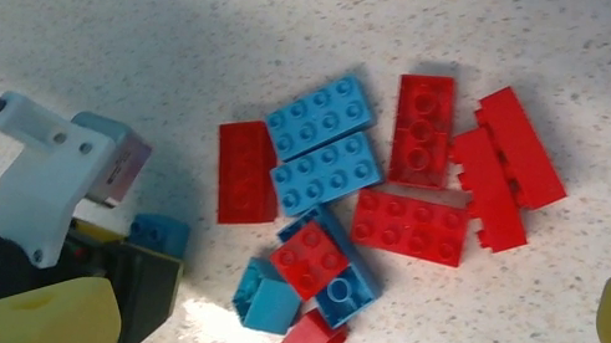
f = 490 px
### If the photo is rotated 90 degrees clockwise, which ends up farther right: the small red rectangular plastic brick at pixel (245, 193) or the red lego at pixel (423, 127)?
The red lego.

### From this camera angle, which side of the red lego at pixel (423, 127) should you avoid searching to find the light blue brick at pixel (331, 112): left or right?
Right.

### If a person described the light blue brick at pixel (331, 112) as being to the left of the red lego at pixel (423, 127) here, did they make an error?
No.

